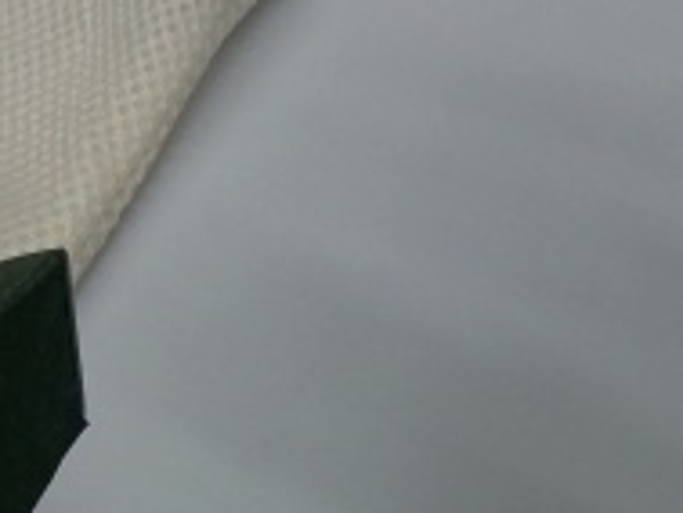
In this image, the depth of the spot at pixel column 168, row 222 is roughly 177 mm.
The actual distance between the spot at pixel column 175, row 359 and the spot at pixel column 168, row 222 is close to 33 mm.
Along the camera's viewing axis, the spot at pixel column 258, row 63 is 199 mm out.
The picture puts the spot at pixel column 623, row 193 at a depth of 175 mm.
The straight-line distance between the spot at pixel column 623, row 193 and the spot at pixel column 258, row 63 is 95 mm.
Measured from the camera, the spot at pixel column 601, row 326 is 160 mm away.
